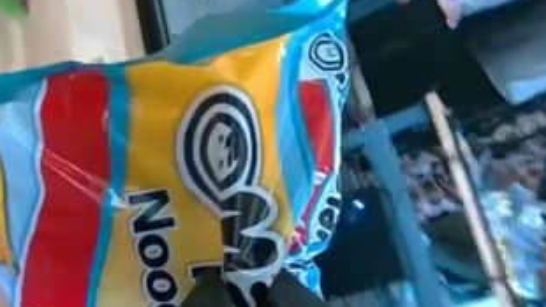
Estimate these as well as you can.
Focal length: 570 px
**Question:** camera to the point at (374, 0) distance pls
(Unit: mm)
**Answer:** 3932 millimeters

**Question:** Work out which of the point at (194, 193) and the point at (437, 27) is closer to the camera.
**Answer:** The point at (194, 193)

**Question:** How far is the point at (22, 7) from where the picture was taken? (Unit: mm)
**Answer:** 342 millimeters

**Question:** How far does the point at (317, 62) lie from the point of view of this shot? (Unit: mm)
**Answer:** 118 millimeters

